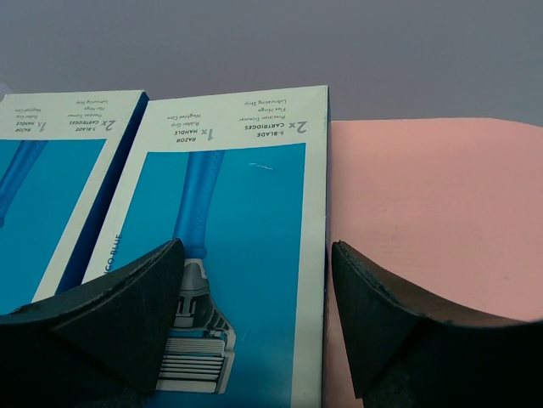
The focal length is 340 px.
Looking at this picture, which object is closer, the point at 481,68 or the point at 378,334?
the point at 378,334

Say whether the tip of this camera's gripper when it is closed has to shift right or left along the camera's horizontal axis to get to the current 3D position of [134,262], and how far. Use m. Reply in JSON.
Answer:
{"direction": "left", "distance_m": 0.041}

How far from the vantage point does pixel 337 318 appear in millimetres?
149

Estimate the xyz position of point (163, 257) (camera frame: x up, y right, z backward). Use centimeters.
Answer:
(-1.8, -3.9, -12.1)

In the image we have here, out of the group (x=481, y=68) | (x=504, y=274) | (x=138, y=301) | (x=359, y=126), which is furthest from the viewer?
(x=481, y=68)

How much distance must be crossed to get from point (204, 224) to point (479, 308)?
12.7cm

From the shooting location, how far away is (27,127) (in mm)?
213

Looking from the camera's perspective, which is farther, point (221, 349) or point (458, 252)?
point (458, 252)

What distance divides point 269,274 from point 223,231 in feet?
0.097

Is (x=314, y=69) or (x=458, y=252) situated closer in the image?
(x=458, y=252)

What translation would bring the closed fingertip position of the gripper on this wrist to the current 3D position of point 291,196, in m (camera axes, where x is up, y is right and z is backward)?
(0.022, 0.015, -0.001)

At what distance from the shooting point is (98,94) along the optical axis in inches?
8.58

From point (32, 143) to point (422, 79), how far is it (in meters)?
0.285

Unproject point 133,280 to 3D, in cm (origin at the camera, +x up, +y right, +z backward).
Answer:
(-2.1, -4.0, -9.7)

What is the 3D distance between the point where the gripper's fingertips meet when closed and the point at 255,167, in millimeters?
39

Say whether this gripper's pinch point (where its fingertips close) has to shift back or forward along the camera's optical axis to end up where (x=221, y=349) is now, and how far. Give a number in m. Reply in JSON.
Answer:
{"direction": "back", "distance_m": 0.026}

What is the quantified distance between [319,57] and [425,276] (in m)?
0.182

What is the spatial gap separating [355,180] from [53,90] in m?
0.288

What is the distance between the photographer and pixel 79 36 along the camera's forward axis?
0.253 m

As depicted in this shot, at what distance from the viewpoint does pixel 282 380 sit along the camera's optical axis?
0.116m

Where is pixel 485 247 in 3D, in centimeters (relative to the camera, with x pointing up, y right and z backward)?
(-1.9, 10.2, -15.7)

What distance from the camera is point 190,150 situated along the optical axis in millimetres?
177

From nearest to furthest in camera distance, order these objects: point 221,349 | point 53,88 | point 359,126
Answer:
point 221,349
point 359,126
point 53,88

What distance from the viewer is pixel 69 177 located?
18.5 cm

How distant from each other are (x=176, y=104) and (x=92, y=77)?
0.475 ft

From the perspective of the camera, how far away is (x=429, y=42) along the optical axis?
0.238 metres

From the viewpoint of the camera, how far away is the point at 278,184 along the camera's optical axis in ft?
0.509
